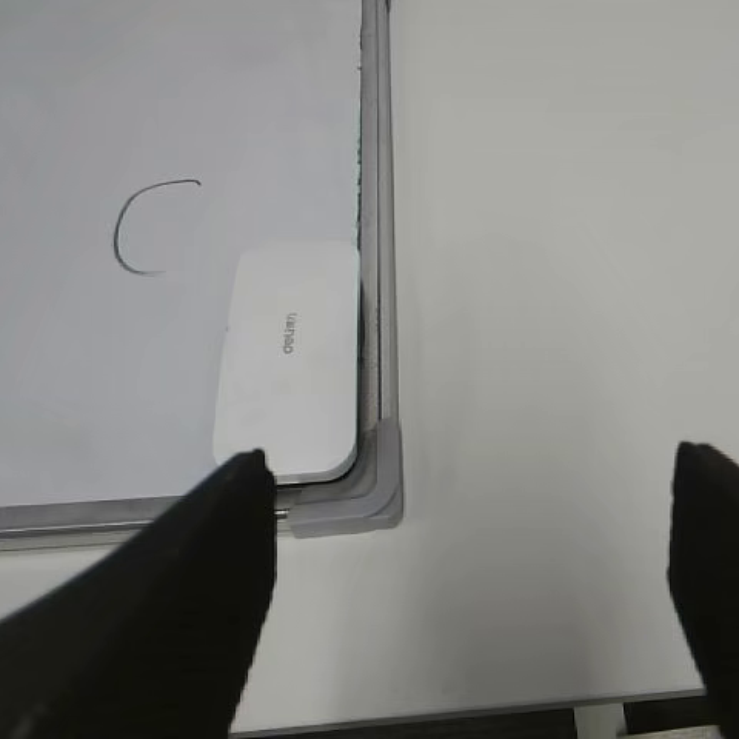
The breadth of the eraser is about 59 millimetres.
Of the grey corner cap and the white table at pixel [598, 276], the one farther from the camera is the white table.
